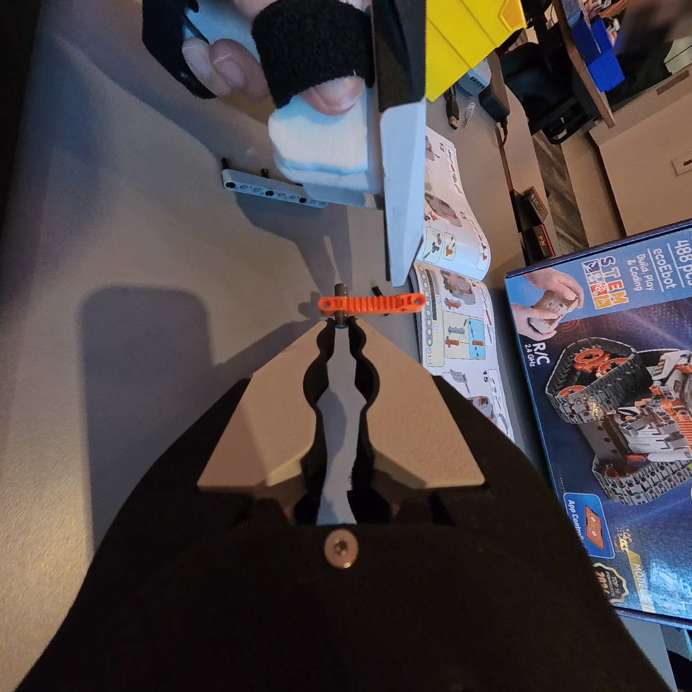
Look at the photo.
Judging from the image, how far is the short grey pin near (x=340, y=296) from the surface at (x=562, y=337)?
9.9 inches
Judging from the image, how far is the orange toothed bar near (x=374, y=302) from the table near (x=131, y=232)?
4.8 inches
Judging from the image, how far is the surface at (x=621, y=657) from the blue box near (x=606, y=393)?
11.7 inches
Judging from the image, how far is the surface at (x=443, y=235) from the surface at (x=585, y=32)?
81.3 inches
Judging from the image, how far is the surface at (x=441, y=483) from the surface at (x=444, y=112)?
18.3 inches
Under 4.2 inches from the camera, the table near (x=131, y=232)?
No
